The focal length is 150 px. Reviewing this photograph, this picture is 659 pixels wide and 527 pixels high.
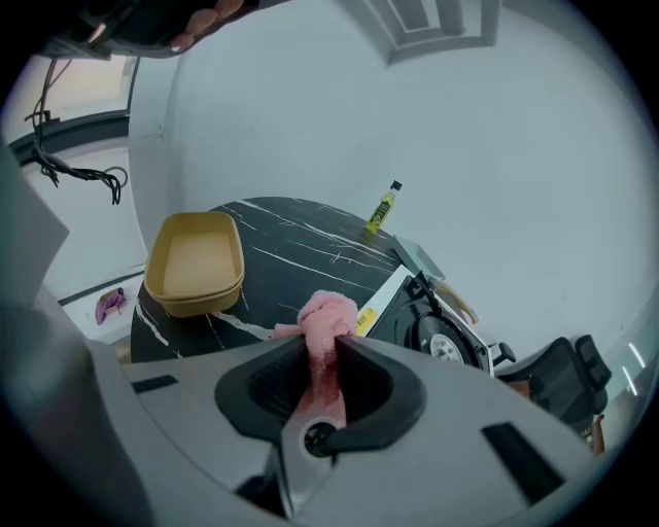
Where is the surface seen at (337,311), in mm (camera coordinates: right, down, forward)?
(7, 35, 103)

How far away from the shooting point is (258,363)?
62 mm

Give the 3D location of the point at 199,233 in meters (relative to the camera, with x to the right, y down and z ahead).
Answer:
(-0.220, -0.047, 0.220)

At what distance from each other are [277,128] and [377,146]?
56.6cm

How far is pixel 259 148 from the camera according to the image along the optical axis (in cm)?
53.5

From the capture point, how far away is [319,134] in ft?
2.137

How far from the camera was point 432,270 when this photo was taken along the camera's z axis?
20.70 inches

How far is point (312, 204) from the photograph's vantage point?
1.863 feet

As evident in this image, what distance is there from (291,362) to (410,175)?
940 mm

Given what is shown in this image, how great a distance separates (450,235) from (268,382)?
928 mm

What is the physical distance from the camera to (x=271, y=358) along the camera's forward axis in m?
0.068

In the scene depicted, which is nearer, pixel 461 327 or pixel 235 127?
pixel 461 327

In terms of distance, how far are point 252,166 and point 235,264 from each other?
0.576 meters

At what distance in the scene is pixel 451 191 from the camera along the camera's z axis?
617 mm

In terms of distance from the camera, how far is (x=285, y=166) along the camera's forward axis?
0.661 m

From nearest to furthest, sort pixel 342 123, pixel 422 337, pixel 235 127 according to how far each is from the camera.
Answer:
pixel 422 337 → pixel 235 127 → pixel 342 123

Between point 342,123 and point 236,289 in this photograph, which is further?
point 342,123

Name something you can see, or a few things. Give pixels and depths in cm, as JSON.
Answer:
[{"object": "pink cloth", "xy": [327, 314], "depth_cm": 9.9}, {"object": "yellow tub", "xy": [194, 257], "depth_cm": 19.8}]
